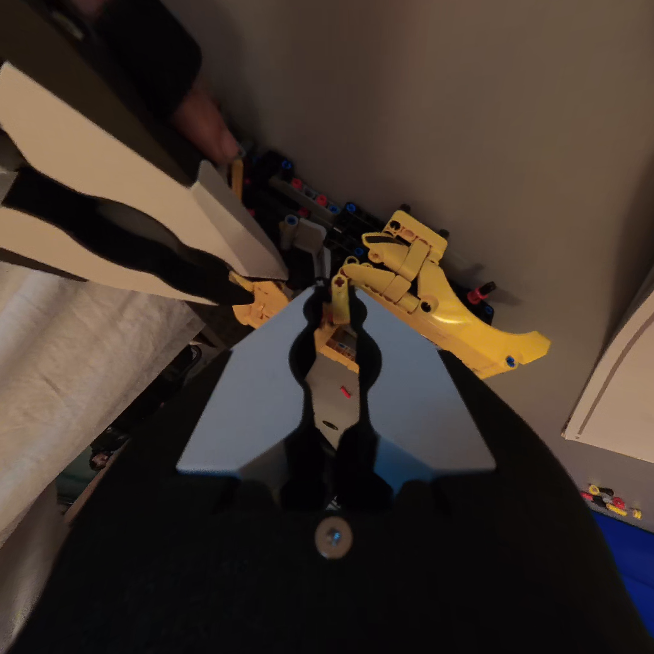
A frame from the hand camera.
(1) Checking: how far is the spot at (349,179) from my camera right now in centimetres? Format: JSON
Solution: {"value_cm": 16.0}
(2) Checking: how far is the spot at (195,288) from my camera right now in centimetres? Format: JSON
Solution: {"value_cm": 14.2}
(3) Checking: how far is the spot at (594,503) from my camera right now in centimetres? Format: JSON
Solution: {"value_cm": 32.8}
